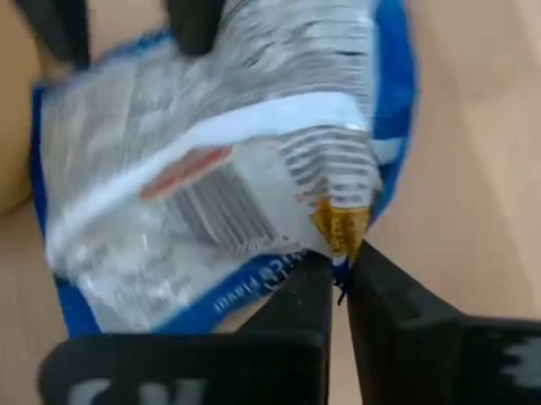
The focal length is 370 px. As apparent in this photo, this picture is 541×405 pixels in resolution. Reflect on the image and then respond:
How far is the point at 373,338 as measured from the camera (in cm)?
6.6

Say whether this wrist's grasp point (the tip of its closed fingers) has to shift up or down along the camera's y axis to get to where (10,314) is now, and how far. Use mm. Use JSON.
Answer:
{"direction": "down", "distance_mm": 27}

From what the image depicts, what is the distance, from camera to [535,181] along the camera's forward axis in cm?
12.8

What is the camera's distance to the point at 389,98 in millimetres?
106

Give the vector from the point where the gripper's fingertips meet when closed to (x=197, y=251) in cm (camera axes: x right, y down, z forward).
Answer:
(-3.9, -0.4, 0.3)

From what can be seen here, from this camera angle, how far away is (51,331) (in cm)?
15.0

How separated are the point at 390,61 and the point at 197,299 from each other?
0.092 meters

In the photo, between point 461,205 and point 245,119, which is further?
point 461,205

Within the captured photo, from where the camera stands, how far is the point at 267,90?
0.097 m

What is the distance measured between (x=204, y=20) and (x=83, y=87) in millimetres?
54

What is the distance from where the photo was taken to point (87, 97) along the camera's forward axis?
132mm

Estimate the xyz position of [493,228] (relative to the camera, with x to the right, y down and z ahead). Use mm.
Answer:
(81, 10, 128)

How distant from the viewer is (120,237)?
0.386 feet

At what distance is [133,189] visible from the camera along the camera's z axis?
0.113m

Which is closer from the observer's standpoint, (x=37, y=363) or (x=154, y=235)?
(x=154, y=235)

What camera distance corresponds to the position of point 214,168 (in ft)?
0.325

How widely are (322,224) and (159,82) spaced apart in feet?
0.234

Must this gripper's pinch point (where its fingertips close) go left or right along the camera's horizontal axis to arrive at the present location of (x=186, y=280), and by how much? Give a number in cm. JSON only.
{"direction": "left", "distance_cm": 4.3}

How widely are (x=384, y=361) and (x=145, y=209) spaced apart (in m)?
0.081

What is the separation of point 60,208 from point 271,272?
0.251 ft

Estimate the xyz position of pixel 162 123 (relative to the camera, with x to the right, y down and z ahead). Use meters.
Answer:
(-0.033, -0.024, 0.114)

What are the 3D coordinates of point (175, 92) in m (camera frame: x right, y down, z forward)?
(-0.029, -0.034, 0.115)

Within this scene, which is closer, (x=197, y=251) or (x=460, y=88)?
(x=197, y=251)

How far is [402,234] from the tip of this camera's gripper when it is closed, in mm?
41
